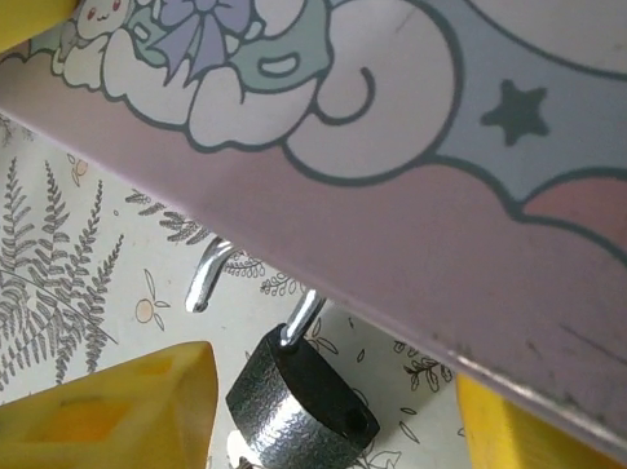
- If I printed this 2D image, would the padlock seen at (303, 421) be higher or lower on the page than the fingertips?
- lower
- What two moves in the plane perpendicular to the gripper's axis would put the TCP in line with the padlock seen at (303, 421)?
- left by 7 mm and down by 22 mm
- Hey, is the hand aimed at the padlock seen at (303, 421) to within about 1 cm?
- no
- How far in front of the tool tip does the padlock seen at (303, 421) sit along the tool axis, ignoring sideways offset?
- ~6 mm
